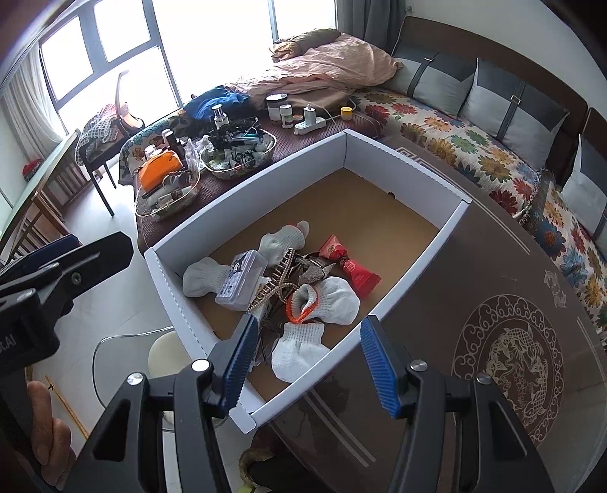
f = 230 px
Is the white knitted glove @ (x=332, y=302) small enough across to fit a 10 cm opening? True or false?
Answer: true
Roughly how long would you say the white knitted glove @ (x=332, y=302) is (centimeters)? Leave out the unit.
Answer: 10.4
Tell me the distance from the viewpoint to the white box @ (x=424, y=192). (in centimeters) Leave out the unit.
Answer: 40.5
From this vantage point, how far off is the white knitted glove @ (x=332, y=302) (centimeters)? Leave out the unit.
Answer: 32.5
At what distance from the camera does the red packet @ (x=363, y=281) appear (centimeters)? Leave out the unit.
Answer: 35.1
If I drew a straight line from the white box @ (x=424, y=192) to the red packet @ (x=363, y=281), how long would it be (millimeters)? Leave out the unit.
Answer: 227
